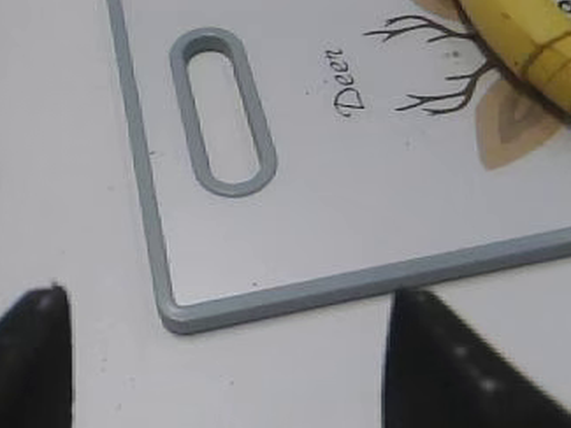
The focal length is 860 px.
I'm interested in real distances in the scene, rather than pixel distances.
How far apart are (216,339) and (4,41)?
8.13 inches

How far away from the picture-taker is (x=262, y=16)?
0.450m

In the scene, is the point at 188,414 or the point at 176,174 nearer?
the point at 188,414

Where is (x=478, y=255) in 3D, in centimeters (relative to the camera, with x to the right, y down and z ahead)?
(8.0, 1.6, 37.5)

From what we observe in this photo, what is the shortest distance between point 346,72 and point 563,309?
14.7 centimetres

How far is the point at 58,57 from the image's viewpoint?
439 mm

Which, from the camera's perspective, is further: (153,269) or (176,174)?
(176,174)

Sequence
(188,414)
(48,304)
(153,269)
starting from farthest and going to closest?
1. (153,269)
2. (188,414)
3. (48,304)

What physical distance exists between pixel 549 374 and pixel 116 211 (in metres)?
0.190

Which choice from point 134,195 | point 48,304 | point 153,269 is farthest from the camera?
point 134,195

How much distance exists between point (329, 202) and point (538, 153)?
0.322ft

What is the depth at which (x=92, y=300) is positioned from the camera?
1.199ft

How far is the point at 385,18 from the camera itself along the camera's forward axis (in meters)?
0.449

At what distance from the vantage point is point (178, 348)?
1.164 feet

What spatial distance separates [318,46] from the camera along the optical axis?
439 mm

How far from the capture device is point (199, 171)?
39.5 cm

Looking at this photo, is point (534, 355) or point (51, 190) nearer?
point (534, 355)

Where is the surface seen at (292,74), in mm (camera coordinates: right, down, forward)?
(4, -69, 428)

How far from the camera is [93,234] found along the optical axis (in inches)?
15.06

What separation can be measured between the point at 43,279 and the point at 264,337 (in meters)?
0.099

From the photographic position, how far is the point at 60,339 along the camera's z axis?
0.111 metres

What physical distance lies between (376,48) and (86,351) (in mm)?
207

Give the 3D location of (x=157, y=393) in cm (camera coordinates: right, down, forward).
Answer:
(-5.0, 7.0, 34.5)
